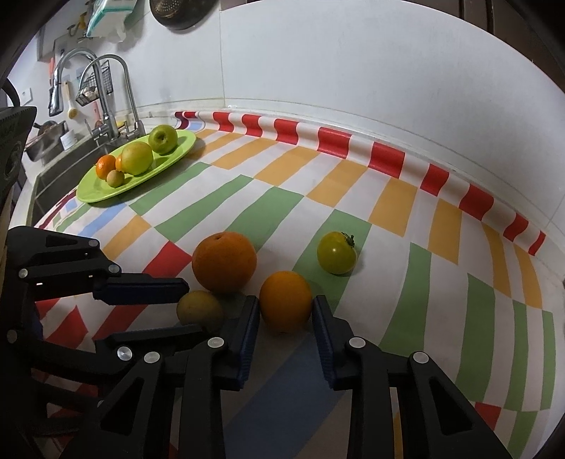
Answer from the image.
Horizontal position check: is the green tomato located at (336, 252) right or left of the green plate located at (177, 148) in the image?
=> Right
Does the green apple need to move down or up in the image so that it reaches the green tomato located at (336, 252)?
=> Down
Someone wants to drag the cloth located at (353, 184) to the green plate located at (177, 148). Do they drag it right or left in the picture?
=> Left
